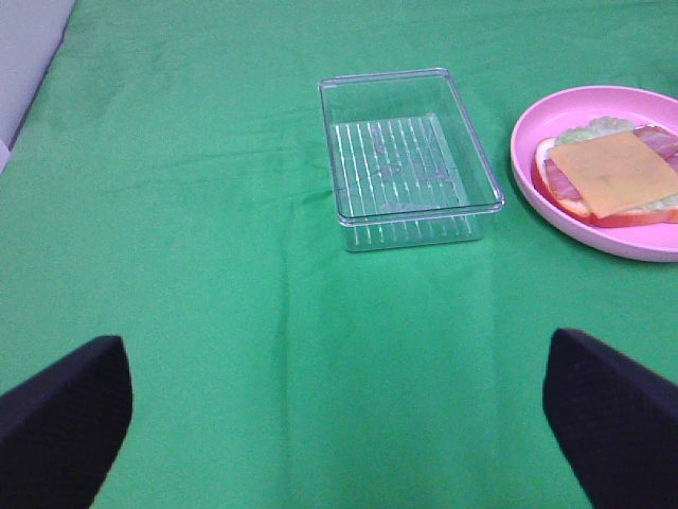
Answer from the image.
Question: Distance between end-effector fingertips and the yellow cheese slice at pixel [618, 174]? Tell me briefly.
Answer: Around 0.420 m to the yellow cheese slice at pixel [618, 174].

